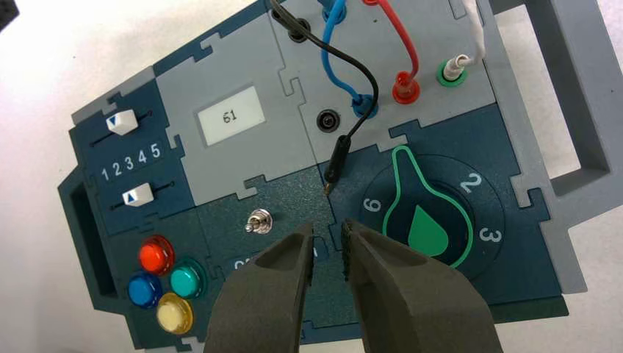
I'd like to know how much farther the spot at pixel x=71, y=29 is than the spot at pixel x=242, y=288 from where the camera is. Use a full sentence. Compared with the spot at pixel x=242, y=288, the spot at pixel x=71, y=29 is farther from the lens by 31.2 centimeters.
Where along the depth axis is the spot at pixel x=236, y=296, counting from the camera? Use a full sentence. Along the camera's viewing axis, the spot at pixel x=236, y=296 is 7.3 centimeters out.
nearer the camera? the spot at pixel x=117, y=293 or the spot at pixel x=294, y=133
Use a full sentence. Checking the spot at pixel x=117, y=293 against the spot at pixel x=294, y=133, the one with less depth is the spot at pixel x=294, y=133.
